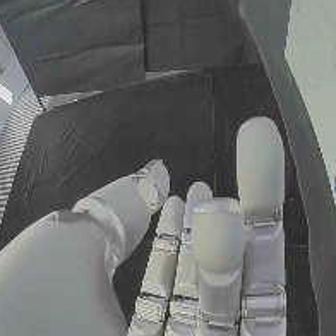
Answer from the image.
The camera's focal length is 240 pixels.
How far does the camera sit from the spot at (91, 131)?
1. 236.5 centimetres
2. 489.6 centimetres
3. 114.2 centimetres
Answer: 3. 114.2 centimetres
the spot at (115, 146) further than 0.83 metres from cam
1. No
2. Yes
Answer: 2. Yes
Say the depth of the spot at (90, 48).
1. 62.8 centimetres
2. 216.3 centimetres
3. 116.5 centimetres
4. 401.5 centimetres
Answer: 3. 116.5 centimetres
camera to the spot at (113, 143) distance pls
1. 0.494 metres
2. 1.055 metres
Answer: 2. 1.055 metres
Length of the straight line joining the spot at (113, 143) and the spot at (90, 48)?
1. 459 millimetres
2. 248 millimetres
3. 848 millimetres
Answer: 1. 459 millimetres
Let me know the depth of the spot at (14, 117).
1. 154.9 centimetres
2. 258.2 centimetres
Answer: 1. 154.9 centimetres
